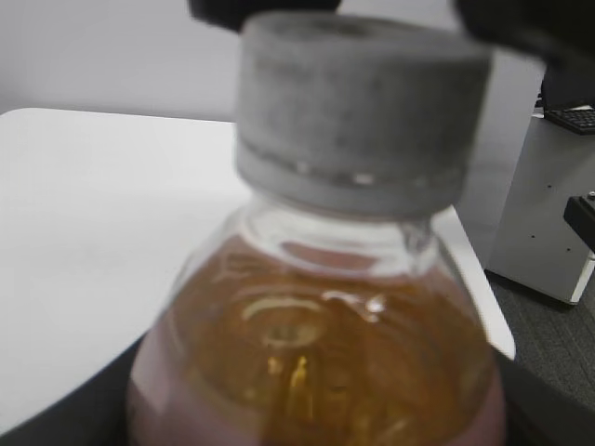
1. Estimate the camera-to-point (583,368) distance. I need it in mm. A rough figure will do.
about 1072 millimetres
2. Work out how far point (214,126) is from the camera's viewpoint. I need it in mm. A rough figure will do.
about 632 millimetres
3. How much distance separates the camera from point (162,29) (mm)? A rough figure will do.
about 609 millimetres
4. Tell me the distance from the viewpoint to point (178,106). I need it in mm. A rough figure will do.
about 663 millimetres
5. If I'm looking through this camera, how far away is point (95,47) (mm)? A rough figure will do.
about 630 millimetres
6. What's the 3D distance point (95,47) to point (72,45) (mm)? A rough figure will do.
about 32 millimetres
